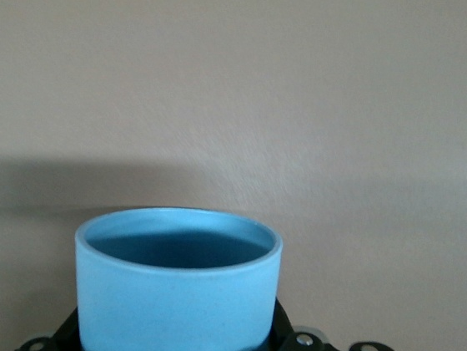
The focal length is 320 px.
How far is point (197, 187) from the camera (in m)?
0.176
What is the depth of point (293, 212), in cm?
18.2
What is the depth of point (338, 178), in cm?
18.6
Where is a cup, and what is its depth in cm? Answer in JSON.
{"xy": [177, 282], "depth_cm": 9.5}
